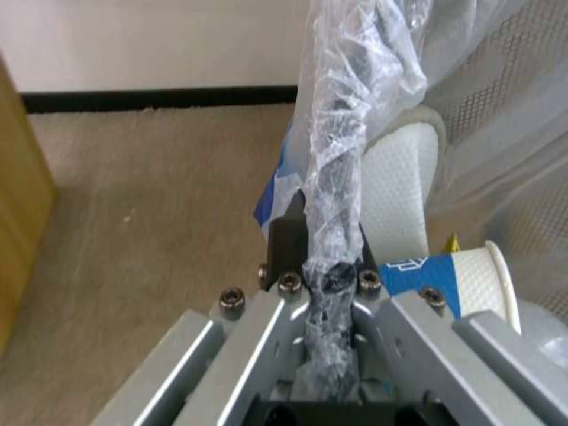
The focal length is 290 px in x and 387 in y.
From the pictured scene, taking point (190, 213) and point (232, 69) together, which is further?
point (232, 69)

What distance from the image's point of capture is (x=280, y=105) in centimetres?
97.2

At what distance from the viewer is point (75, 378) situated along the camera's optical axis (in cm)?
45.0

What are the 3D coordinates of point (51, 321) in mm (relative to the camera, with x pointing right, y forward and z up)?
(-404, 494, -141)

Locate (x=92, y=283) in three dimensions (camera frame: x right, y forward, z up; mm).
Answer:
(-365, 542, -101)

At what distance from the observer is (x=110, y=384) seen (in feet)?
1.473

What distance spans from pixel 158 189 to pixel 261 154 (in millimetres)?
279

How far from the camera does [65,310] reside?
20.03 inches

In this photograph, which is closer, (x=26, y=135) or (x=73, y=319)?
(x=73, y=319)

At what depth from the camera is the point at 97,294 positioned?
0.531m

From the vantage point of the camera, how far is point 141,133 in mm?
812

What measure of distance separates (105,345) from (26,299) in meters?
0.170

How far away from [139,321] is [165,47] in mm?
572

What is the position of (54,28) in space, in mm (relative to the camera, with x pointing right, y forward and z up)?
(-572, 712, 342)

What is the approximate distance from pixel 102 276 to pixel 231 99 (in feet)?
1.802

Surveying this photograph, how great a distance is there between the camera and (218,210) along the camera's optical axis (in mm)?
678

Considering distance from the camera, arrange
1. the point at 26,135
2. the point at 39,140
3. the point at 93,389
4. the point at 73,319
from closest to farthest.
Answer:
the point at 93,389 → the point at 73,319 → the point at 26,135 → the point at 39,140

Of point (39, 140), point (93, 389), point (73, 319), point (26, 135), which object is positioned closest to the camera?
point (93, 389)

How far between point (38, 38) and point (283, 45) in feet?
2.064

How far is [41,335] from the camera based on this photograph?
48.0 cm

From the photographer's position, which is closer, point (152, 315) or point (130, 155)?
point (152, 315)

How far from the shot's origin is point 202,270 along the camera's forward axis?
0.579 m

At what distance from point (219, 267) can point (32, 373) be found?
0.316 metres
